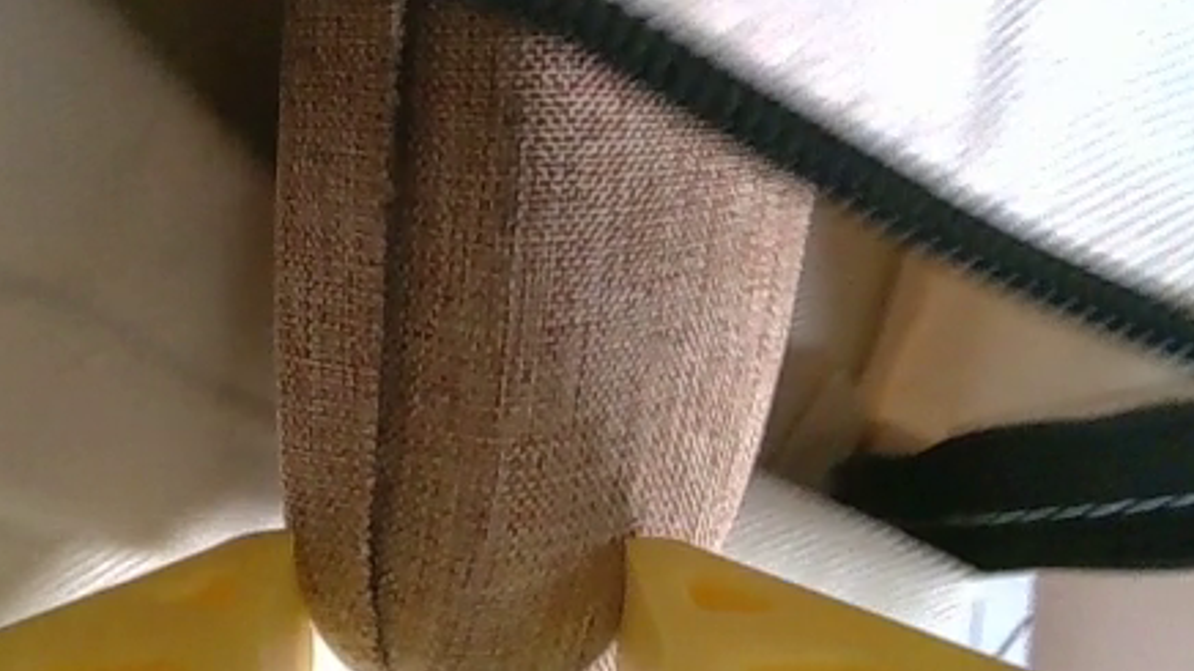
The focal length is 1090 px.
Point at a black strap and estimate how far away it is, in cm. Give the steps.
Position in the image: (1085, 497)
Edge pixels: (1079, 419), (1089, 567)
Apparent size = √((1089 - 1079)² + (567 - 419)²) = 148 px
Real size ≈ 1.6 cm
Distance = focal length × real size / apparent size = 1090 × 1.6 / 148 = 11.8 cm
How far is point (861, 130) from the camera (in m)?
0.07
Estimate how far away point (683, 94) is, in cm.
6.2
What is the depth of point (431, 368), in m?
0.08
